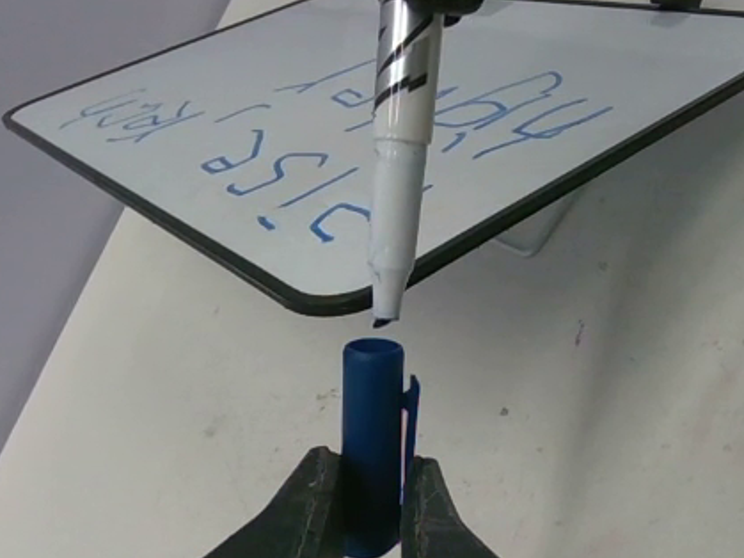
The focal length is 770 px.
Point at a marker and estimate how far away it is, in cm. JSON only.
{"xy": [409, 27], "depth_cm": 11.7}
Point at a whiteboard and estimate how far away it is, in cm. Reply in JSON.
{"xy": [215, 130], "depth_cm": 40.2}
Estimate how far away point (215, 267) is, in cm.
60.9
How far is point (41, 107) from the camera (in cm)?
51.2
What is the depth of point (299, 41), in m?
0.51
